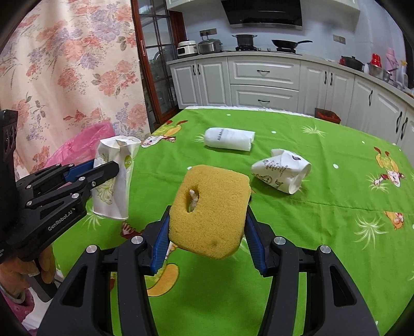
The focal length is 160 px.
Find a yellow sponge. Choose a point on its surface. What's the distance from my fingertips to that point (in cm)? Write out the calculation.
Where the fingertips would meet: at (209, 214), depth ≈ 12.9 cm
Yellow sponge: at (209, 212), depth ≈ 10.2 cm
Ahead = object depth - fingertip depth = 10.2 - 12.9 = -2.7 cm
Right of the fingertips ≈ 0.0 cm
Down from the fingertips ≈ -0.9 cm
Straight-line distance = √(ahead² + right² + down²) = √((-2.7)² + 0.0² + (-0.9)²) = 2.8 cm
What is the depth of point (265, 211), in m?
0.193
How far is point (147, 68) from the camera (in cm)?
152.4
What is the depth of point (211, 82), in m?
1.604
